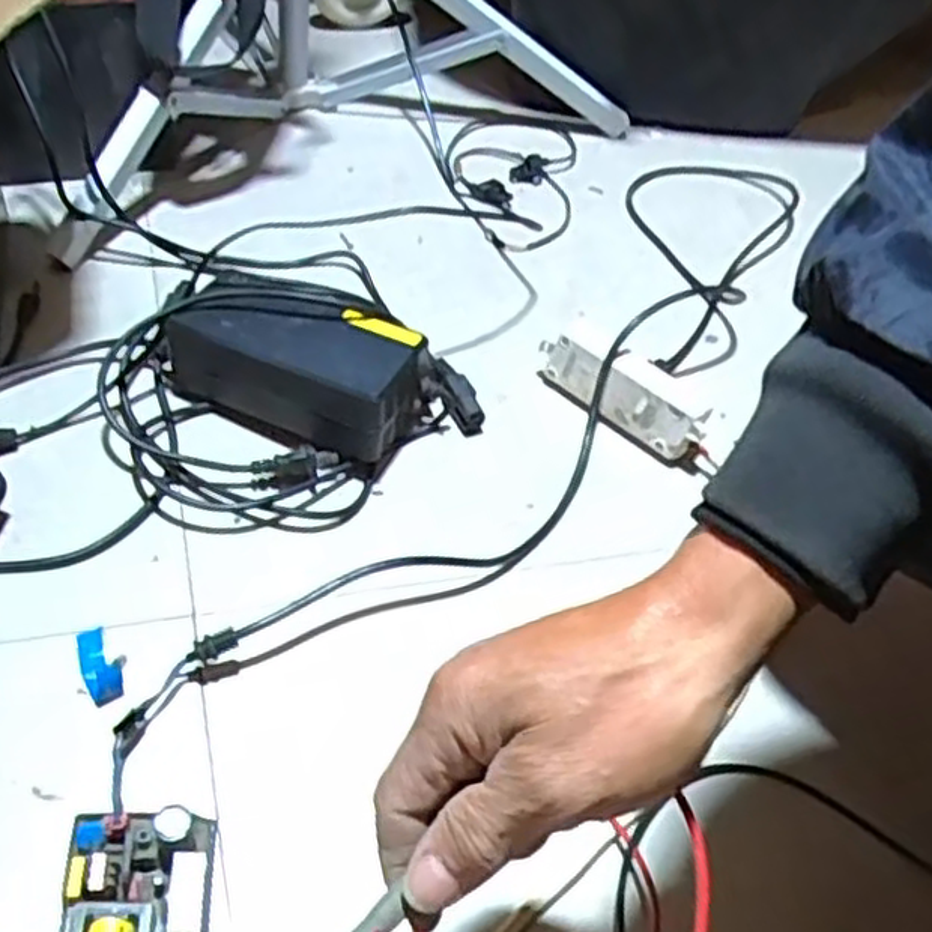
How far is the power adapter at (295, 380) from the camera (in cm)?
67.1
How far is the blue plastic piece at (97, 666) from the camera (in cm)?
55.1
